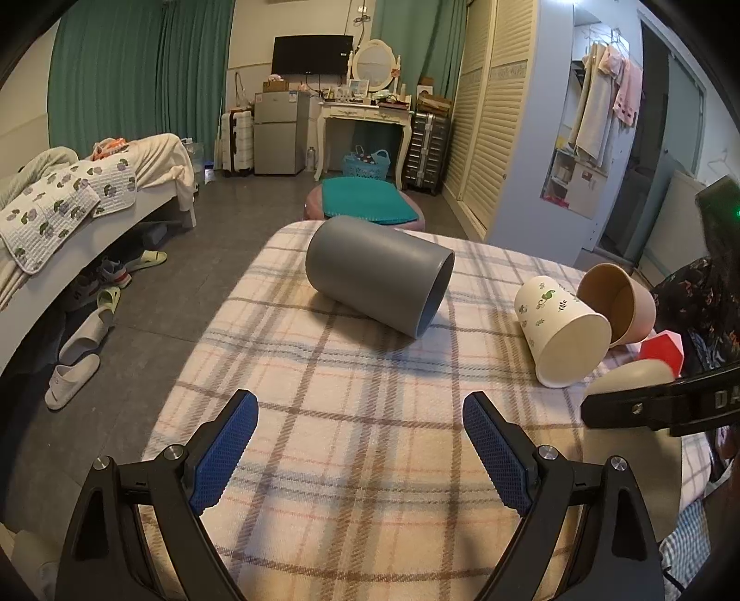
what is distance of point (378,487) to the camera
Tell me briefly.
Its depth is about 13.0 cm.
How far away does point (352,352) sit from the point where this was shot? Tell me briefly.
Depth: 19.9 cm.
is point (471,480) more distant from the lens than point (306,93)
no
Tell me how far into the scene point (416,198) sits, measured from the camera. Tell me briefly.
About 211.0 cm.
